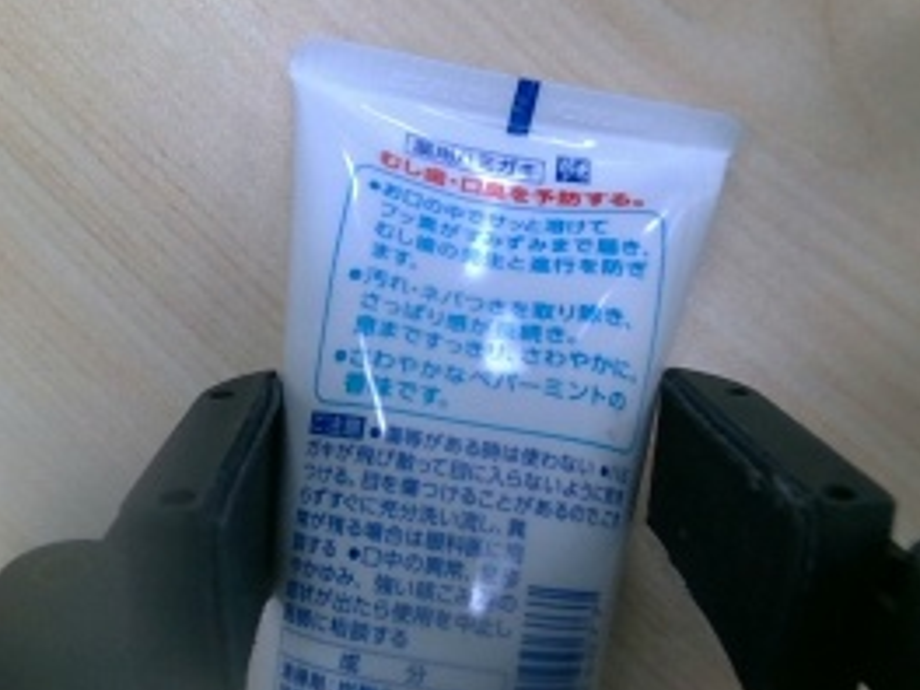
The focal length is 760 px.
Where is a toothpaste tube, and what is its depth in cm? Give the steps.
Position in the image: (484, 471)
Edges: (289, 422), (645, 440)
Size in the image = √((645 − 289)² + (440 − 422)²) = 356 px
Real size ≈ 4.1 cm
Depth = focal length × real size / size in the image = 760 × 4.1 / 356 = 8.8 cm
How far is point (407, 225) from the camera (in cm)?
8.6
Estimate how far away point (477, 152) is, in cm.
8.6
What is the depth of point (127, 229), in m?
0.12
